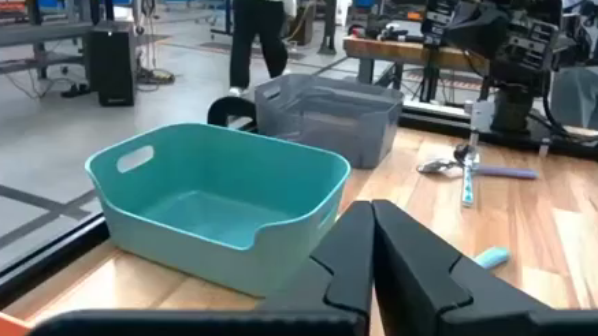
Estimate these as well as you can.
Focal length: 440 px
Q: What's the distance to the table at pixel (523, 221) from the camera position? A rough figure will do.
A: 0.48 meters
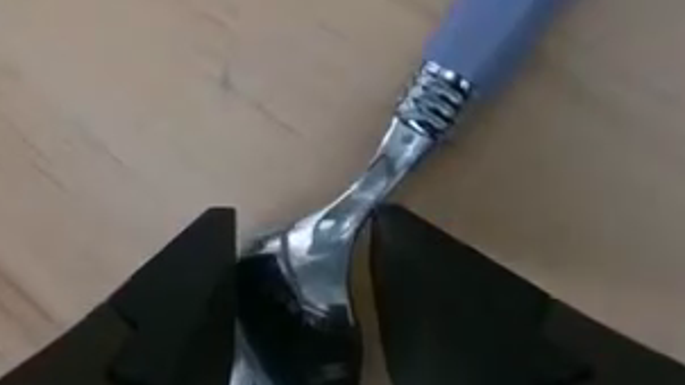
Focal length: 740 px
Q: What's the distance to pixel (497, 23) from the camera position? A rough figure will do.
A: 0.10 meters
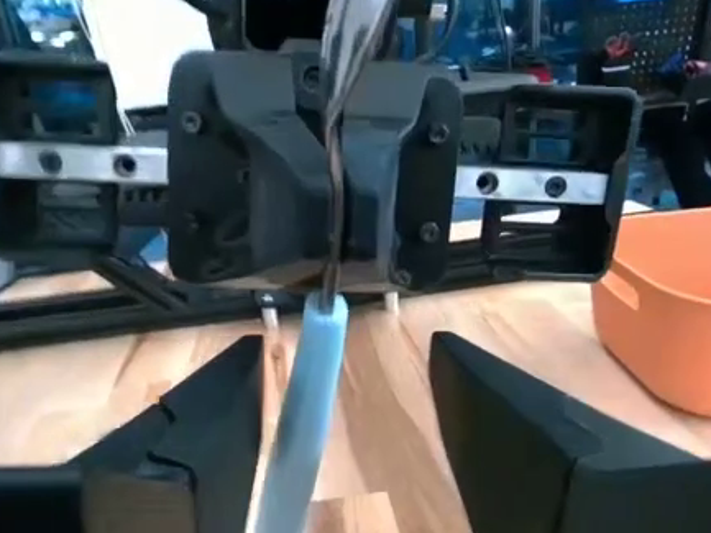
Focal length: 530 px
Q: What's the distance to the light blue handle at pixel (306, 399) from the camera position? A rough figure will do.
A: 0.09 meters
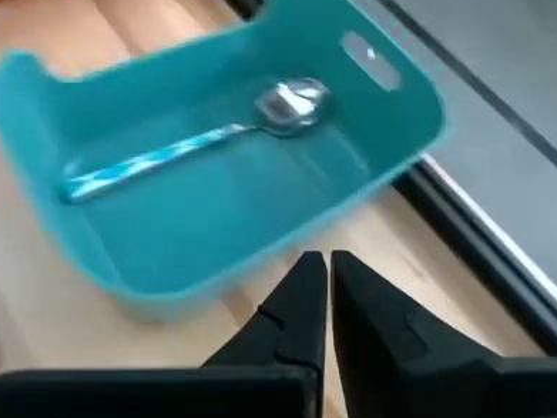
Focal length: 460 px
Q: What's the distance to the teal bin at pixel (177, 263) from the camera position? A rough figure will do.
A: 0.26 meters
